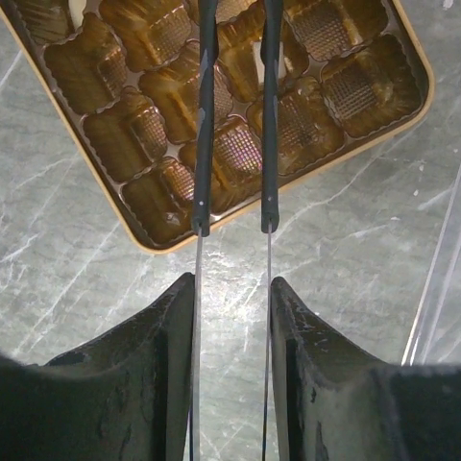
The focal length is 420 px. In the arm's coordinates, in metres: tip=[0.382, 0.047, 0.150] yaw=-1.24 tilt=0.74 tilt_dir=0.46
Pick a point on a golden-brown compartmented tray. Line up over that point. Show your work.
Golden-brown compartmented tray: at (342, 101)
Where the gripper would land: (266, 227)
Offset right in the picture ≈ 0.046 m
Offset up in the picture ≈ 0.081 m
Picture right, in the arm's axes = (cos(yaw), sin(yaw)) = (cos(-1.24), sin(-1.24)) = (0.325, -0.946)
Picture up, in the arm's axes = (-sin(yaw), cos(yaw)) = (0.946, 0.325)
Move = offset right × picture right + offset up × picture up = 0.046 × (0.325, -0.946) + 0.081 × (0.946, 0.325) = (0.092, -0.017) m
Goal = tip + move = (0.382, 0.047) + (0.092, -0.017) = (0.474, 0.030) m
Length of the move = √(0.092² + (-0.017)²) = 0.094 m
Lined up already (within 0.02 m)? 0.094 ≥ 0.02, so no
